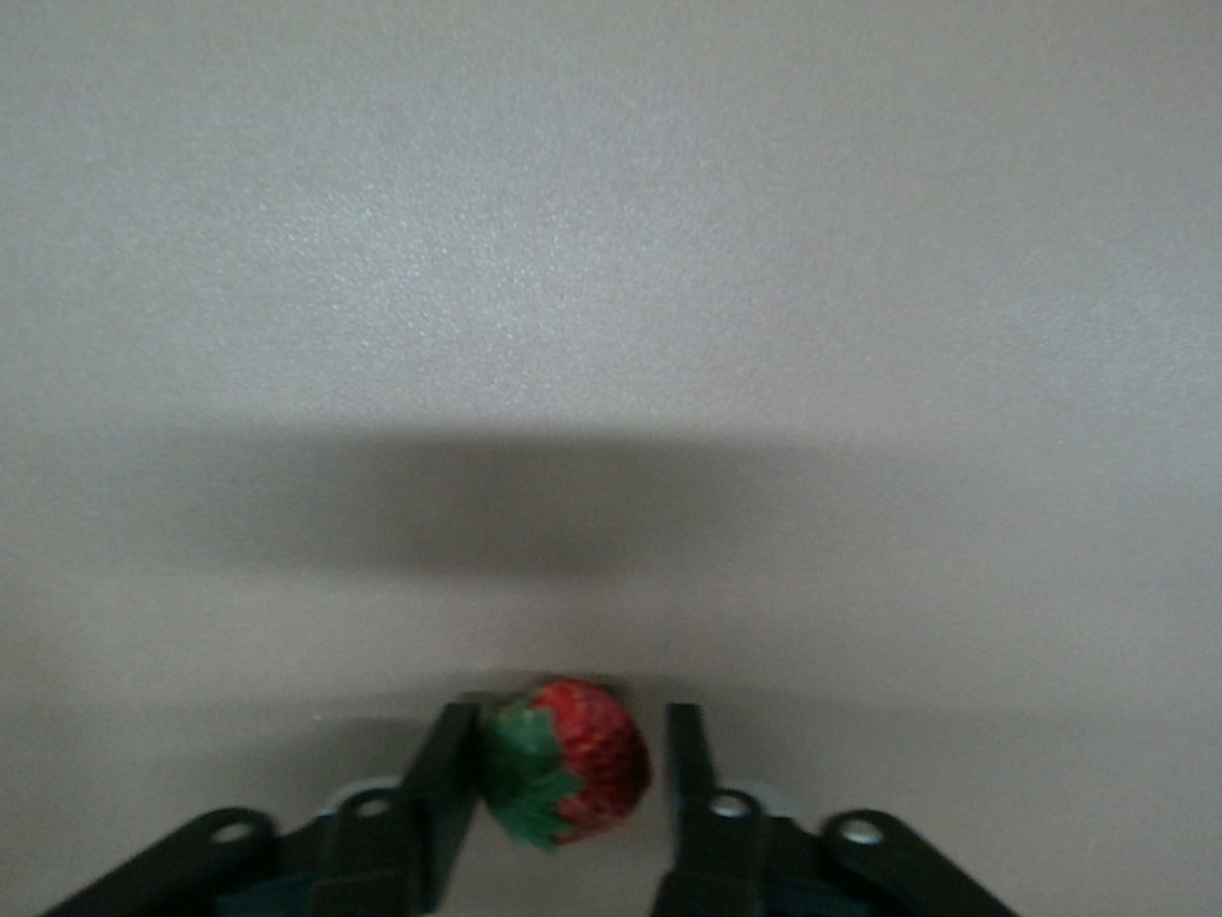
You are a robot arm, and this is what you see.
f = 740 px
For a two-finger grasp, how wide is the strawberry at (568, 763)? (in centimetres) 3.1 centimetres
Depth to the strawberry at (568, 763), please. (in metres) 0.136 metres
